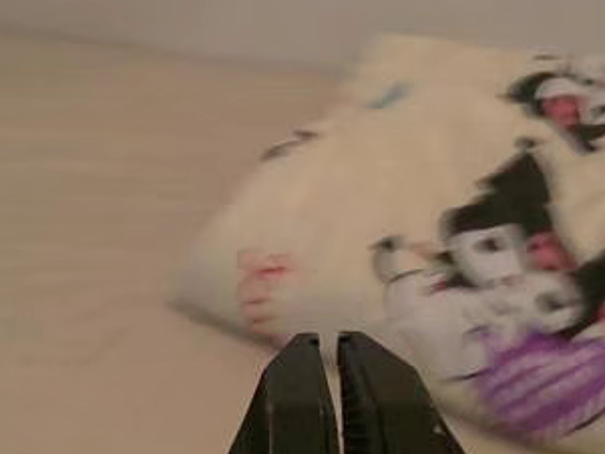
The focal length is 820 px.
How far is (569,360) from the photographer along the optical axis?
0.529 metres

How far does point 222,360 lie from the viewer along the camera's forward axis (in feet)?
2.047

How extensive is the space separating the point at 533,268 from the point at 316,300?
15.6 centimetres

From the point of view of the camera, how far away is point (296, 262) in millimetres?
617

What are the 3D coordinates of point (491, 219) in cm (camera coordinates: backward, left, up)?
(-63.1, -14.2, 0.5)

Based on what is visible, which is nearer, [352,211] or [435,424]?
[435,424]

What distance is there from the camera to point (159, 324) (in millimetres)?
661

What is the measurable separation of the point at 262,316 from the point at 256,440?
0.538 m

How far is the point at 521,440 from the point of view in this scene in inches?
21.75

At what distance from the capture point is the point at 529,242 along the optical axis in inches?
24.10

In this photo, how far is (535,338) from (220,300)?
240 mm

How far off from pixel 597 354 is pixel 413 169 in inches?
8.82

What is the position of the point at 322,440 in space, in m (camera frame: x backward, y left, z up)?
(-0.082, -0.002, -0.022)

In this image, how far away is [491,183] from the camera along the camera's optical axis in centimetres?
66.9

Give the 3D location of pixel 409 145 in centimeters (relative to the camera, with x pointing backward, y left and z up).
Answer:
(-71.2, -9.0, 6.9)

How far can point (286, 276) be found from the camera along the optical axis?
0.615m

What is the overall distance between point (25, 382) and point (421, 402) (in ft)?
1.840

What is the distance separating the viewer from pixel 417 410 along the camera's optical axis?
8.8 cm
